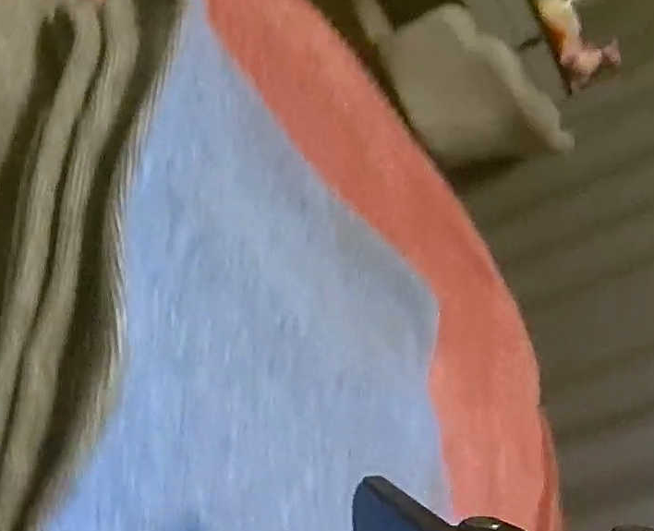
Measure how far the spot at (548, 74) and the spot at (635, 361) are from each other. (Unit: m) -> about 0.812 m
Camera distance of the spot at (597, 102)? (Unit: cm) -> about 185.9 cm
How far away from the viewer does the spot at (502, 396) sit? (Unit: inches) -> about 28.6 in
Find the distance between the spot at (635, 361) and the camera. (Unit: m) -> about 1.503 m
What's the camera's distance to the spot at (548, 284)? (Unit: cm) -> about 170.1 cm
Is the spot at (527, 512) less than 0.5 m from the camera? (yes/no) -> no
